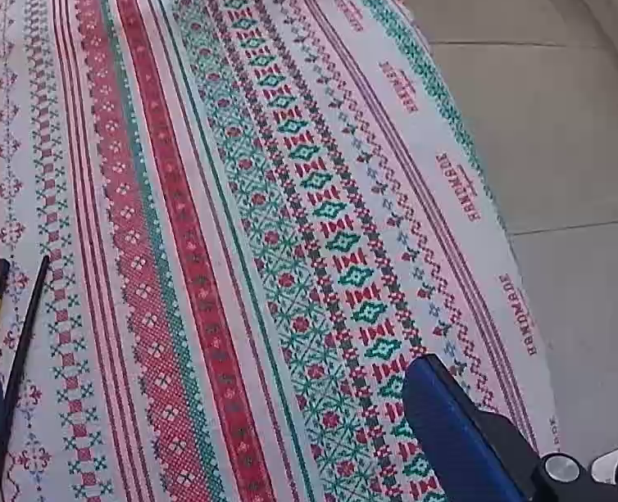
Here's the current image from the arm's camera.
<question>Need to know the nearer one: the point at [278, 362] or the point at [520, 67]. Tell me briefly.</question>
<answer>Looks like the point at [278, 362].</answer>
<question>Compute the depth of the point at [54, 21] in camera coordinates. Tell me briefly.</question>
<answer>29.5 cm from the camera.</answer>
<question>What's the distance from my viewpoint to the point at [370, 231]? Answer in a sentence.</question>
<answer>I'd say 24.3 cm.</answer>
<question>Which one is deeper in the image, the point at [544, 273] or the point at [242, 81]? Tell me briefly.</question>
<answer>Probably the point at [544, 273].</answer>
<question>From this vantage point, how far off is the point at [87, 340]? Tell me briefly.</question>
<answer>Roughly 21.6 cm from the viewpoint.</answer>
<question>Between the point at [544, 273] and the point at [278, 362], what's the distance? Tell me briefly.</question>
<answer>Looks like 42.0 cm.</answer>
